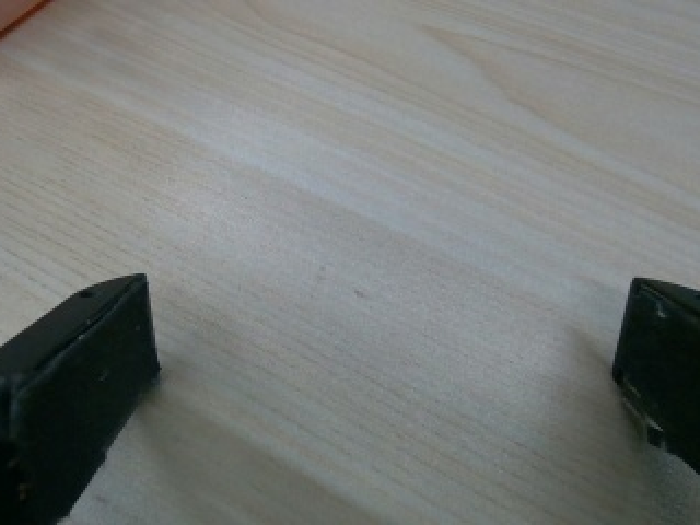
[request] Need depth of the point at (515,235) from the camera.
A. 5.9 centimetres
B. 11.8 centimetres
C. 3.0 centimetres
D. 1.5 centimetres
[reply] B. 11.8 centimetres
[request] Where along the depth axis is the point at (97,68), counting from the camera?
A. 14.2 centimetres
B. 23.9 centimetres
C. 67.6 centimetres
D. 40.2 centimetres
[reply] A. 14.2 centimetres
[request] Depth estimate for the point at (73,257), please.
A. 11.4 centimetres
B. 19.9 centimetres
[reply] A. 11.4 centimetres
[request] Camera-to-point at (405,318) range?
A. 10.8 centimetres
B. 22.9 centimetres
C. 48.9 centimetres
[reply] A. 10.8 centimetres
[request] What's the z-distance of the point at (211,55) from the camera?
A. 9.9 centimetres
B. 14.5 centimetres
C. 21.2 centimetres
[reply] B. 14.5 centimetres
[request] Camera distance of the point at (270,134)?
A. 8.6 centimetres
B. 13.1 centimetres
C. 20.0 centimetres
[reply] B. 13.1 centimetres
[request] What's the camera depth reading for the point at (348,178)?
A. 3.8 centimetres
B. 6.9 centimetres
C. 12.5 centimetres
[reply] C. 12.5 centimetres
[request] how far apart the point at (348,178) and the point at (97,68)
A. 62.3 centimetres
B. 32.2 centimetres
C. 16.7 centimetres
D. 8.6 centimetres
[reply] D. 8.6 centimetres
